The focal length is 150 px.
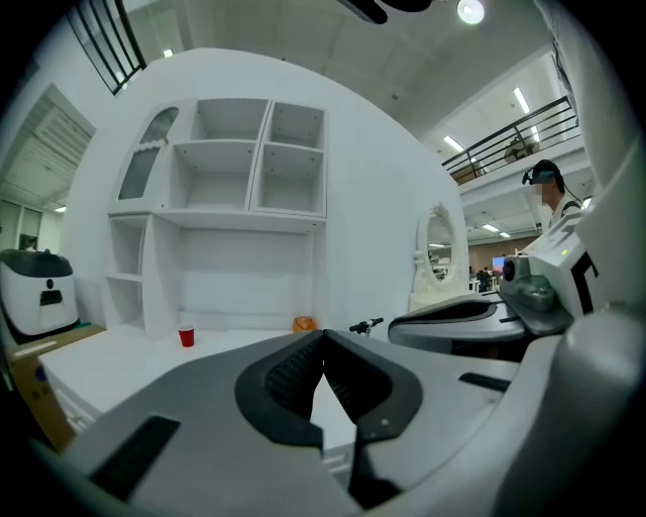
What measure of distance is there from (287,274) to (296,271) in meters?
0.051

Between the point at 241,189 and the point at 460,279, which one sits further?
the point at 460,279

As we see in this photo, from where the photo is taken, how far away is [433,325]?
3.68 inches

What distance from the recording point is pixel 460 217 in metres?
1.446

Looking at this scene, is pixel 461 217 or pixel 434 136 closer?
pixel 461 217

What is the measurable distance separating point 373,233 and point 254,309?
2.819 ft

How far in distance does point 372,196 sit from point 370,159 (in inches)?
13.23

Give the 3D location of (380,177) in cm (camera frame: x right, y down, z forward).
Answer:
(43.2, -62.1, 105.8)

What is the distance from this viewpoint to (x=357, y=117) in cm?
105.2

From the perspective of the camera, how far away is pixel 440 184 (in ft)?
4.455

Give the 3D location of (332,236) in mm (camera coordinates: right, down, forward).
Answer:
(52, -126, 900)

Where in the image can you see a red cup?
(186,337)

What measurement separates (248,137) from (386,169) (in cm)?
102.7

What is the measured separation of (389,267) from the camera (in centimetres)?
102.0

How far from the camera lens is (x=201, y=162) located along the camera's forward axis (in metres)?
0.584

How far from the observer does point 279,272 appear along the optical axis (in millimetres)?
781

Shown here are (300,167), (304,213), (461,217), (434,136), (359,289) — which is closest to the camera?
(304,213)

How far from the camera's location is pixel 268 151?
0.599 meters
